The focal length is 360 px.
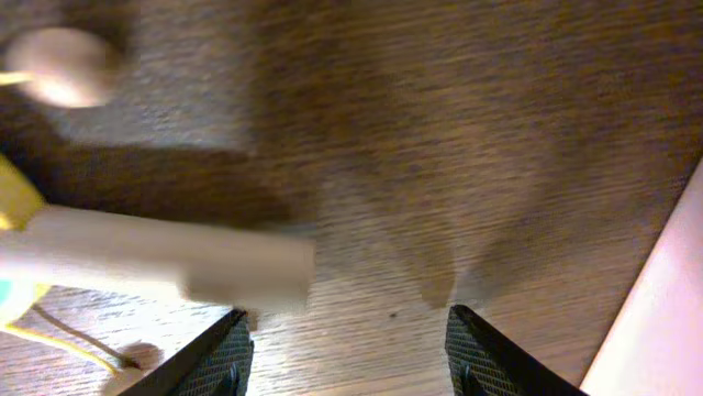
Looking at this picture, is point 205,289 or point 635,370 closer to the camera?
point 205,289

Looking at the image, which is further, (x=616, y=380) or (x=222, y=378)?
(x=616, y=380)

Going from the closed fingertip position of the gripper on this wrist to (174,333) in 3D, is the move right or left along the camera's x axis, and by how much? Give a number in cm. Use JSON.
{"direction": "left", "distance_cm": 4.8}

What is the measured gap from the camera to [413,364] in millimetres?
113

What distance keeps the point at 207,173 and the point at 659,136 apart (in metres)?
0.095

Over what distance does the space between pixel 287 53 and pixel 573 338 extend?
11.8 cm

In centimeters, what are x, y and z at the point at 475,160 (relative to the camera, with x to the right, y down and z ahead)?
(2.6, -0.8, 7.5)

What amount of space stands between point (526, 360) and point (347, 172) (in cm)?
4.9

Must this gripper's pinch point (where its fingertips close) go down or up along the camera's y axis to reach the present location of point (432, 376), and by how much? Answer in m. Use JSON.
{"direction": "down", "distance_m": 0.025}

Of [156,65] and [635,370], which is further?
[635,370]

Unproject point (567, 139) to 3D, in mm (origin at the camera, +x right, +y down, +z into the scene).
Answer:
(45, -12, 74)

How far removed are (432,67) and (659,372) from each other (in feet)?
0.332

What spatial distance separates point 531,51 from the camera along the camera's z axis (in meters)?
0.064

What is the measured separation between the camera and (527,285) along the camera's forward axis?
97 millimetres

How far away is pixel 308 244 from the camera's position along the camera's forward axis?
0.082 meters

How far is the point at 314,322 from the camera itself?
0.099 metres

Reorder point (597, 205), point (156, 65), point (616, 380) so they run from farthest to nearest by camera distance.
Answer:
point (616, 380)
point (597, 205)
point (156, 65)

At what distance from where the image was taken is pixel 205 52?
0.061 m

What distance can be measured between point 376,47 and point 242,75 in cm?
2.4

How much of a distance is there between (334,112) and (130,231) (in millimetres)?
47

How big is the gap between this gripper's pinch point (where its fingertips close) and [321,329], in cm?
1.0

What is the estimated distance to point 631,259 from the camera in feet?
0.308

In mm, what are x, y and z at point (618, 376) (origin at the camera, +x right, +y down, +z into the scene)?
(82, 54, 108)

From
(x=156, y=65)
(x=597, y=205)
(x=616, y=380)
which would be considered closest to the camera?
(x=156, y=65)

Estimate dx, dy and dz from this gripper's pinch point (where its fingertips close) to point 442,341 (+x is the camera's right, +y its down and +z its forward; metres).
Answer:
(0.028, 0.009, 0.012)

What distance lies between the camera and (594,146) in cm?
7.5

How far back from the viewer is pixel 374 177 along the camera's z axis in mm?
76
